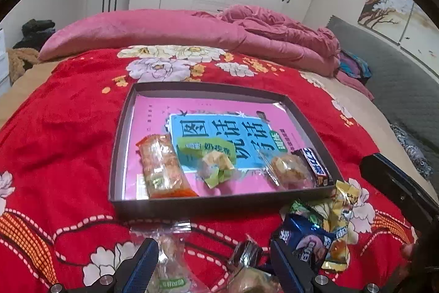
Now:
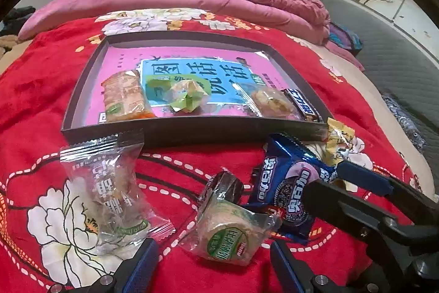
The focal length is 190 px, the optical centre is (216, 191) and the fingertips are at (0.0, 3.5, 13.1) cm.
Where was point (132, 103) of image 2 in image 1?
[171, 177]
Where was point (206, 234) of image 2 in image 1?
out of view
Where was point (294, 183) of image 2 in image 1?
[302, 251]
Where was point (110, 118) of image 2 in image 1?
[153, 191]
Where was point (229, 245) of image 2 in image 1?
out of view
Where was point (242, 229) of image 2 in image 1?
[262, 289]
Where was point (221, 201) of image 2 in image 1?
[247, 268]
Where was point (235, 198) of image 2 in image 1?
[257, 262]
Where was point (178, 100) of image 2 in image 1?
[211, 177]
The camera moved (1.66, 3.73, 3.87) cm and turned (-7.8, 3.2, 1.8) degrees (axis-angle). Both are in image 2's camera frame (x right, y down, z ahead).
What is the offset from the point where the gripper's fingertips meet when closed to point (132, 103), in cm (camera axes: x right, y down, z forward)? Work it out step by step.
Match in image 1: (171, 177)
Lens distortion: too large to triangulate
Depth ≈ 13.8 cm
Right of the camera ≈ -7.2 cm
Down from the camera ≈ -7.5 cm
From the fingertips = (right, down, depth) - fingertips = (-7.2, -7.5, 13.8) - (0.0, 3.5, 13.1) = (-7.2, -11.0, 0.7) cm
Between the fingers? no
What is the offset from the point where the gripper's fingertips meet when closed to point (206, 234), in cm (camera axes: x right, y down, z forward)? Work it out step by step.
Match in image 1: out of view, so can't triangulate
Depth ≈ 10.8 cm
Right of the camera = (x - centre x) * depth / focal length = (206 - 216) * 10.8 / 190 = -0.6 cm
Down from the camera = (y - centre y) * depth / focal length = (234 - 191) * 10.8 / 190 = 2.4 cm
From the fingertips = (right, down, depth) - fingertips = (-0.6, 2.4, 10.8) - (0.0, 3.5, 13.1) = (-0.6, -1.1, -2.3) cm
Between the fingers? maybe
